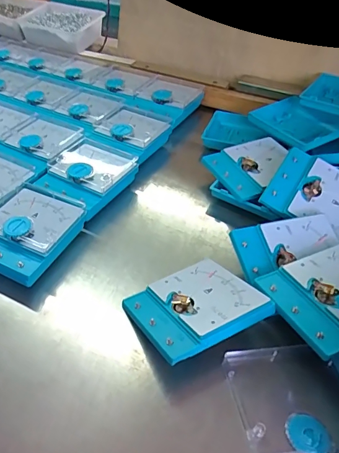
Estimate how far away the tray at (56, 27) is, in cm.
85.8
